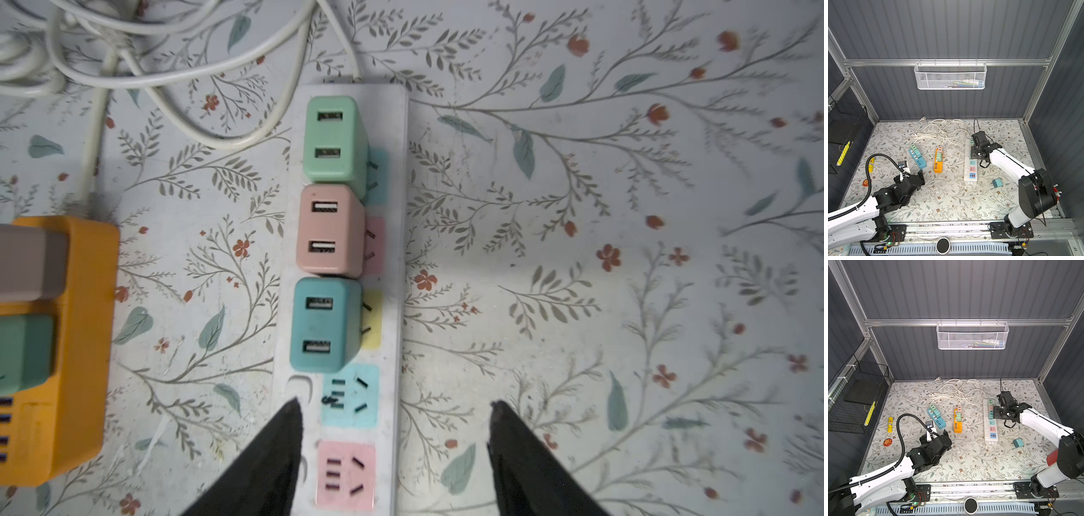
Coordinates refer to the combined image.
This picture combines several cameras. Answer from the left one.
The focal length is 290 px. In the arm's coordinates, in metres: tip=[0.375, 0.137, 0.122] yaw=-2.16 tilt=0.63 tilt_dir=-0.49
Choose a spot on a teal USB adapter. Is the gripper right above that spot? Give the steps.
Teal USB adapter: pixel (323, 323)
Where the gripper would land: (404, 363)
Gap right in the picture ≈ -0.035 m
Gap up in the picture ≈ 0.025 m
Picture right, in the arm's axes = (cos(yaw), sin(yaw)) = (cos(-2.16), sin(-2.16)) = (-0.556, -0.831)
Picture up, in the arm's axes = (-sin(yaw), cos(yaw)) = (0.831, -0.556)
Move = gap right × picture right + gap up × picture up = -0.035 × (-0.556, -0.831) + 0.025 × (0.831, -0.556) = (0.040, 0.015) m
Target = tip + move = (0.375, 0.137) + (0.040, 0.015) = (0.415, 0.152) m
Length of the move = √(0.040² + 0.015²) = 0.043 m
Lined up (within 0.02 m)? 0.043 ≥ 0.02, so no
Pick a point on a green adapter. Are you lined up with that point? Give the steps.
Green adapter: pixel (332, 139)
Where the gripper would land: (404, 363)
Gap right in the picture ≈ -0.032 m
Gap up in the picture ≈ 0.107 m
Picture right, in the arm's axes = (cos(yaw), sin(yaw)) = (cos(-2.16), sin(-2.16)) = (-0.556, -0.831)
Picture up, in the arm's axes = (-sin(yaw), cos(yaw)) = (0.831, -0.556)
Move = gap right × picture right + gap up × picture up = -0.032 × (-0.556, -0.831) + 0.107 × (0.831, -0.556) = (0.107, -0.033) m
Target = tip + move = (0.375, 0.137) + (0.107, -0.033) = (0.482, 0.104) m
Length of the move = √(0.107² + (-0.033)²) = 0.112 m
Lined up (within 0.02 m)? 0.112 ≥ 0.02, so no
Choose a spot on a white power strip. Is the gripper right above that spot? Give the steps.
White power strip: pixel (395, 267)
Where the gripper would land: (404, 363)
Gap right in the picture ≈ -0.005 m
Gap up in the picture ≈ 0.054 m
Picture right, in the arm's axes = (cos(yaw), sin(yaw)) = (cos(-2.16), sin(-2.16)) = (-0.556, -0.831)
Picture up, in the arm's axes = (-sin(yaw), cos(yaw)) = (0.831, -0.556)
Move = gap right × picture right + gap up × picture up = -0.005 × (-0.556, -0.831) + 0.054 × (0.831, -0.556) = (0.048, -0.026) m
Target = tip + move = (0.375, 0.137) + (0.048, -0.026) = (0.423, 0.111) m
Length of the move = √(0.048² + (-0.026)²) = 0.055 m
Lined up (within 0.02 m)? 0.055 ≥ 0.02, so no
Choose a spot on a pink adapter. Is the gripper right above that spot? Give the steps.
Pink adapter: pixel (327, 230)
Where the gripper would land: (404, 363)
Gap right in the picture ≈ -0.033 m
Gap up in the picture ≈ 0.065 m
Picture right, in the arm's axes = (cos(yaw), sin(yaw)) = (cos(-2.16), sin(-2.16)) = (-0.556, -0.831)
Picture up, in the arm's axes = (-sin(yaw), cos(yaw)) = (0.831, -0.556)
Move = gap right × picture right + gap up × picture up = -0.033 × (-0.556, -0.831) + 0.065 × (0.831, -0.556) = (0.072, -0.009) m
Target = tip + move = (0.375, 0.137) + (0.072, -0.009) = (0.447, 0.128) m
Length of the move = √(0.072² + (-0.009)²) = 0.073 m
Lined up (within 0.02 m)? 0.073 ≥ 0.02, so no
